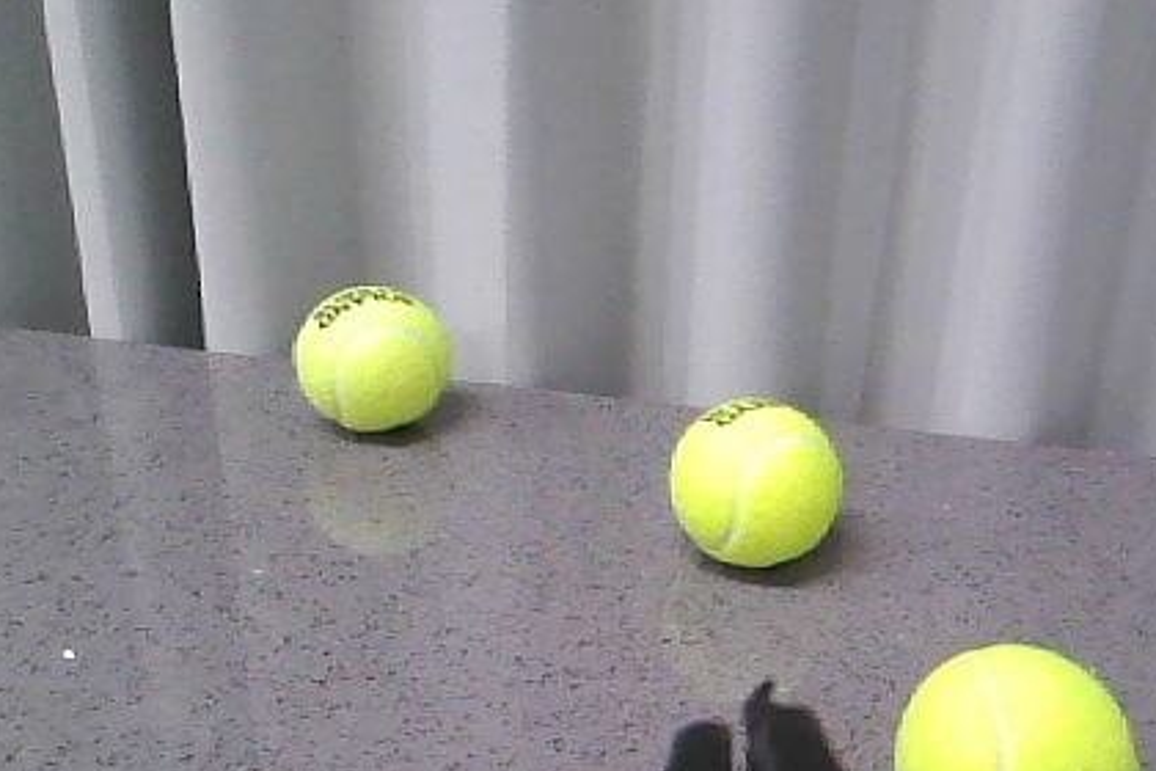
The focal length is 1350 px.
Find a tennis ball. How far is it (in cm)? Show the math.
Pixel: (1017, 750)
Endpoints: (895, 766), (1138, 766)
Span in the image = 1138 - 895 = 243 px
True span ~ 6.5 cm
Distance = focal length * true span / span in the image = 1350 * 6.5 / 243 = 36.1 cm
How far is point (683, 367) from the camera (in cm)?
69.8
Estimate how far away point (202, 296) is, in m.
0.70
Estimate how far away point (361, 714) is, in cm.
43.5
